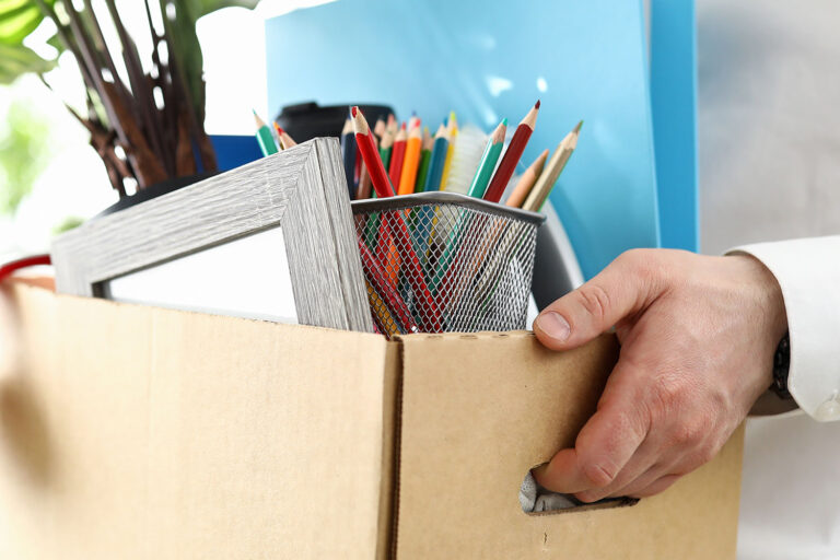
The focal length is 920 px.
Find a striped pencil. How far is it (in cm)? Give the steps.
Position in the image: (512, 155)
Endpoints: (490, 200), (538, 100)
Size in the image = sqrt((538 - 490)**2 + (200 - 100)**2) = 111 px
Real size ~ 6.0 cm
Depth = focal length * real size / size in the image = 920 * 6.0 / 111 = 49.7 cm
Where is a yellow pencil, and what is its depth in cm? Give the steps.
Position in the image: (551, 171)
Endpoints: (528, 209), (582, 120)
Size in the image = sqrt((582 - 528)**2 + (209 - 120)**2) = 104 px
Real size ~ 5.7 cm
Depth = focal length * real size / size in the image = 920 * 5.7 / 104 = 50.4 cm
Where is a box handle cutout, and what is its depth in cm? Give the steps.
Position in the image: (560, 501)
Endpoints: (520, 496), (634, 504)
Size in the image = sqrt((634 - 520)**2 + (504 - 496)**2) = 114 px
Real size ~ 5.3 cm
Depth = focal length * real size / size in the image = 920 * 5.3 / 114 = 42.8 cm
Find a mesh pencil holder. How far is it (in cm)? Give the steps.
Position in the image: (446, 263)
Endpoints: (359, 252), (532, 273)
Size in the image = sqrt((532 - 359)**2 + (273 - 252)**2) = 174 px
Real size ~ 8.7 cm
Depth = focal length * real size / size in the image = 920 * 8.7 / 174 = 46.0 cm
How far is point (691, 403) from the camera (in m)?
0.439
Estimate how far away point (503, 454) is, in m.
0.390
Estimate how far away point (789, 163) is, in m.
0.658
